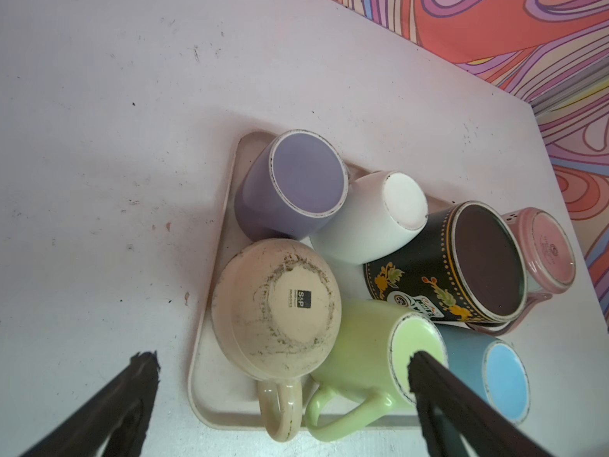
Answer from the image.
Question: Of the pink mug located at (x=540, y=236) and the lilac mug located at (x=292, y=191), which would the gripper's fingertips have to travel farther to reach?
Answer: pink mug

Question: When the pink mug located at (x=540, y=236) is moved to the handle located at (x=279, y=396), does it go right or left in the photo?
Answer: left

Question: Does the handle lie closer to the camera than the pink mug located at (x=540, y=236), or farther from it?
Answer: closer

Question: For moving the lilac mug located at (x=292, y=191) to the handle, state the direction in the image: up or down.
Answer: down

